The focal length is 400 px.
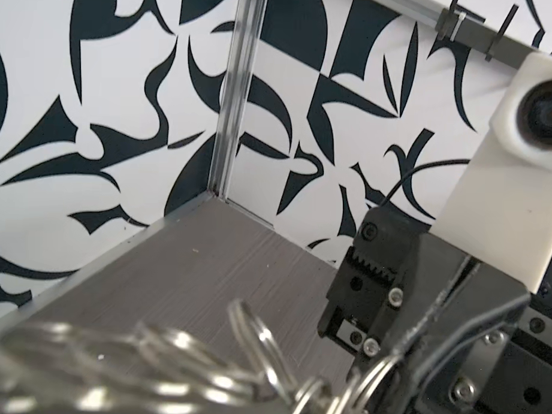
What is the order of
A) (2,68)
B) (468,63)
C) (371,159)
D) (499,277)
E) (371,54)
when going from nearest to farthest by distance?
(499,277) < (2,68) < (468,63) < (371,54) < (371,159)

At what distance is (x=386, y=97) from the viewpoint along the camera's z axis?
696mm

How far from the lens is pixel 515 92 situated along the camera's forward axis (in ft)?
0.446

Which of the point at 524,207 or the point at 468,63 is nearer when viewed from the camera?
the point at 524,207

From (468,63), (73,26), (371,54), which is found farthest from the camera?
(371,54)

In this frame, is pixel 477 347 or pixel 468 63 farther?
pixel 468 63

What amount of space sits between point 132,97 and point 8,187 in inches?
7.82

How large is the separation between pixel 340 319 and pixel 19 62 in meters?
0.444

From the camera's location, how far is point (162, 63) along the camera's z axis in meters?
0.645

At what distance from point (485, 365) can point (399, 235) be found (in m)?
0.057

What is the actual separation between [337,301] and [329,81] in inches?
24.21

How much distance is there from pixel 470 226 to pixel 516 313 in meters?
0.042

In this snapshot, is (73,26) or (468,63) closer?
(73,26)

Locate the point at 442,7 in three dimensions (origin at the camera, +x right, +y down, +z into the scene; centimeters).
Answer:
(24.8, -27.2, 59.3)

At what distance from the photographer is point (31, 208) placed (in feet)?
1.795

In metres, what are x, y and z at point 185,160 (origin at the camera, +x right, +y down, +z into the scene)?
(-0.164, -0.080, 0.804)

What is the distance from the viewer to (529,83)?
13.3cm

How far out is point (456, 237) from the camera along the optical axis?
0.531 ft

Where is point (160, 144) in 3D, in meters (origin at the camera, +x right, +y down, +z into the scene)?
(-0.187, -0.095, 0.721)

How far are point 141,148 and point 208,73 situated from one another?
0.581 feet

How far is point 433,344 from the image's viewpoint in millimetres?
94

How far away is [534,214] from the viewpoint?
140 millimetres

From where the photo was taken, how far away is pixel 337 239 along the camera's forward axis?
0.846 meters
